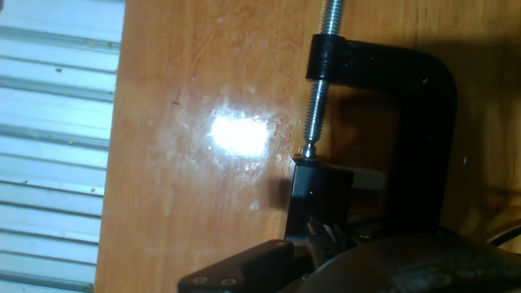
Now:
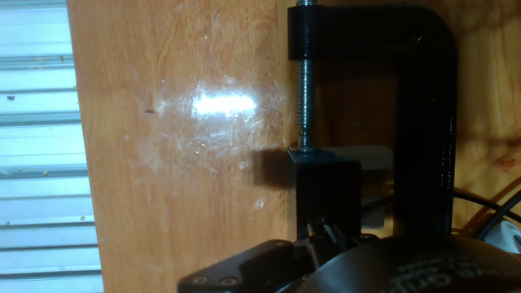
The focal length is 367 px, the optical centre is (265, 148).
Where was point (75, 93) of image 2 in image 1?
[114, 76]
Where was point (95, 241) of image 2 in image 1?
[100, 212]
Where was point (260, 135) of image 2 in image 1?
[269, 142]
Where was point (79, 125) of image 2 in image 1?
[111, 105]
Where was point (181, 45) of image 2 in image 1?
[214, 52]
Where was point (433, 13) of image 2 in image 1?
[439, 61]
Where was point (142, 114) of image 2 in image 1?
[168, 104]
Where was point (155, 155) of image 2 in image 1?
[171, 143]
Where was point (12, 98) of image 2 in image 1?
[60, 70]
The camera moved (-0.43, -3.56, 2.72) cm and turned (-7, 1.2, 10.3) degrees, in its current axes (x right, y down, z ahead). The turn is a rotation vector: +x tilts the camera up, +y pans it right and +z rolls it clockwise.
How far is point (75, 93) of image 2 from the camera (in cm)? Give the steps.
Same point in image 1: (114, 76)
Lens distortion: small
With the camera's turn undone = (114, 76) rotated by (7, -1.2, -10.3) degrees = (86, 58)
Disparity in y = 58 - 93 = -35 px
Pixels from centre = 58 - 148 = -90 px
Depth = (focal length * move down - pixels from centre * move ahead) / disparity = (367 * (-3.56) - (-90) * 2.72) / (-35) = (-1306.52 - (-244.8)) / (-35) = -1061.72 / (-35) = 30.3 cm
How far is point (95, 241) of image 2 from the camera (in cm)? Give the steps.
Same point in image 1: (100, 212)
Lens distortion: small
With the camera's turn undone = (100, 212) rotated by (7, -1.2, -10.3) degrees = (104, 196)
Disparity in y = 196 - 241 = -45 px
Pixels from centre = 196 - 148 = 48 px
Depth = (focal length * move down - pixels from centre * move ahead) / disparity = (367 * (-3.56) - 48 * 2.72) / (-45) = (-1306.52 - 130.56) / (-45) = -1437.08 / (-45) = 31.9 cm
